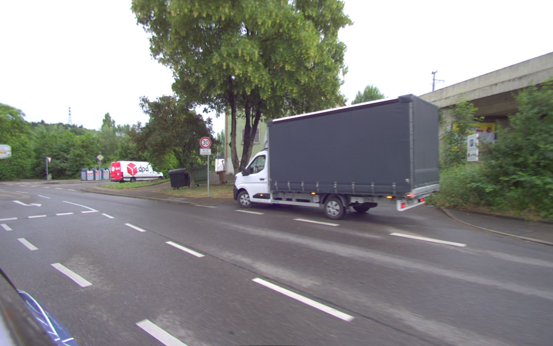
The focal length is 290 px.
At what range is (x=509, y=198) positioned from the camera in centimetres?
835

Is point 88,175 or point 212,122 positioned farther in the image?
point 88,175

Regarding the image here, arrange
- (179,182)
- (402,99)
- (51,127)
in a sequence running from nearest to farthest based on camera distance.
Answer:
(402,99) → (179,182) → (51,127)

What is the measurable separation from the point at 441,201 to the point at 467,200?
36.4 inches

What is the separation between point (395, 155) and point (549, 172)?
4.72m

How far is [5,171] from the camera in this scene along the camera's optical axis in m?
37.4

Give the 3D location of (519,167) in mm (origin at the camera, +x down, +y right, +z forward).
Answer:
(-116, 7178, 8350)

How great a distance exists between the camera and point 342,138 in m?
8.24

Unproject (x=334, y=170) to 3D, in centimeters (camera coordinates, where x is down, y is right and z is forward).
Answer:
(-5, 184, 849)

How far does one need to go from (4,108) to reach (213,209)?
151 feet

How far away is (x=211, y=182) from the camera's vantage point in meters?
22.2

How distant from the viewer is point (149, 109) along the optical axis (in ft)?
58.6

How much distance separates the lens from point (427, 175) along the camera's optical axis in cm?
759

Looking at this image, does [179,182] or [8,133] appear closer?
[179,182]

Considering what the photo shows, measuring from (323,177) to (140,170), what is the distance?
3198 cm

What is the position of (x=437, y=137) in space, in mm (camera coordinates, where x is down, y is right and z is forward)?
(-960, 4809, 8344)

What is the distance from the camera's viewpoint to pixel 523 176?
8.00m

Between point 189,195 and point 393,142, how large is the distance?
509 inches

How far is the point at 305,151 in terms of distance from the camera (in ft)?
30.0

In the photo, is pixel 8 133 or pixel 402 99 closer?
pixel 402 99

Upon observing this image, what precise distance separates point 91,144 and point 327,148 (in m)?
56.3

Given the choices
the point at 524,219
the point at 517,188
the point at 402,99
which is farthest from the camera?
the point at 517,188

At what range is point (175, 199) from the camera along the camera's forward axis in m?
15.0
